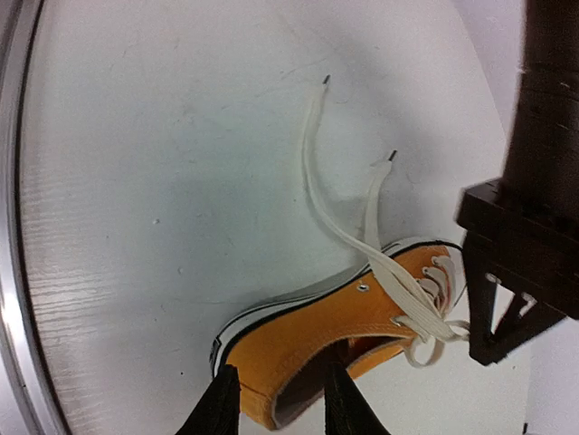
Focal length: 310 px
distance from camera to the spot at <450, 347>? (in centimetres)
30.2 cm
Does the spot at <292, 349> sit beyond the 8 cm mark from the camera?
yes
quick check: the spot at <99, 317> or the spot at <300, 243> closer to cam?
the spot at <99, 317>
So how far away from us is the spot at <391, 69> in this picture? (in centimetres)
30.9 cm
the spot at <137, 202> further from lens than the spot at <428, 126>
no
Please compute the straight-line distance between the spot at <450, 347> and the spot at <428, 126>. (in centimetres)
25.8 cm
